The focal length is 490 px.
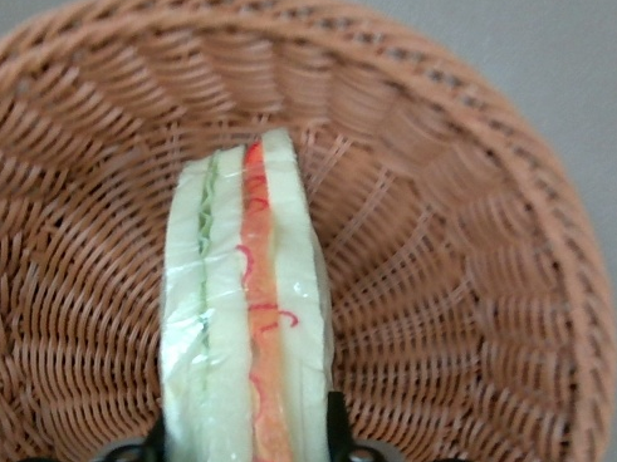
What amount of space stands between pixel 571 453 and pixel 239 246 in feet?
0.482

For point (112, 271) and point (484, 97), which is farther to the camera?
point (112, 271)

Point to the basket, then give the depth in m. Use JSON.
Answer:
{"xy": [456, 265], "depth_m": 0.213}

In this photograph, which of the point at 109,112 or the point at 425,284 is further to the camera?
the point at 425,284

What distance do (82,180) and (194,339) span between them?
0.110 metres

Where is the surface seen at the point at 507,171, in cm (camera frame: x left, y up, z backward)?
(-6.7, 2.0, -16.9)

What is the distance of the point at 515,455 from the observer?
200mm

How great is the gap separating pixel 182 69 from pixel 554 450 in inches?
8.00

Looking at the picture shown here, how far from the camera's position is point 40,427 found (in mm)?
230

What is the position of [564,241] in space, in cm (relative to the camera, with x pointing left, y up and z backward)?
(-8.8, -0.4, -16.9)

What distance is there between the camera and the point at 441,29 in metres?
0.211

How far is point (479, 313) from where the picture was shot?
214 mm

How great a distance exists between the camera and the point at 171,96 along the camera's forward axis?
0.195 meters

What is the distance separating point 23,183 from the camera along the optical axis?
0.201m

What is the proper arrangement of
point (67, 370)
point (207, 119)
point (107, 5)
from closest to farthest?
point (107, 5), point (207, 119), point (67, 370)

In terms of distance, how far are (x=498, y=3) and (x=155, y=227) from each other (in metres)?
0.175

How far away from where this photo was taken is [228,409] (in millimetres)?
132

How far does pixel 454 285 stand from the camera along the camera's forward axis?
0.217 m
